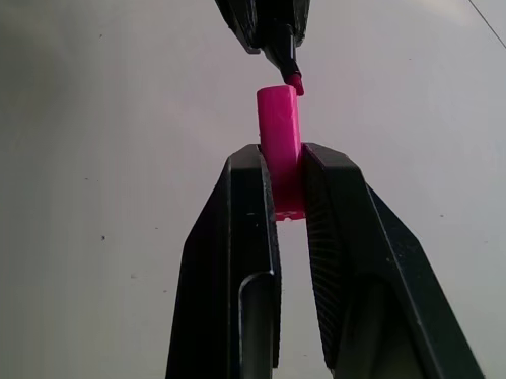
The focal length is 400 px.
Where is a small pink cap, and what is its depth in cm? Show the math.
Position in the image: (280, 138)
Opposite edges: (276, 86), (287, 217)
Apparent size = sqrt((287 - 276)^2 + (217 - 86)^2) = 131 px
Real size ≈ 3.3 cm
Distance from the camera = focal length * real size / apparent size = 400 * 3.3 / 131 = 10.1 cm
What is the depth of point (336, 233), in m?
0.07
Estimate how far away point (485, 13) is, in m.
0.30
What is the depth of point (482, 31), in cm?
28.8
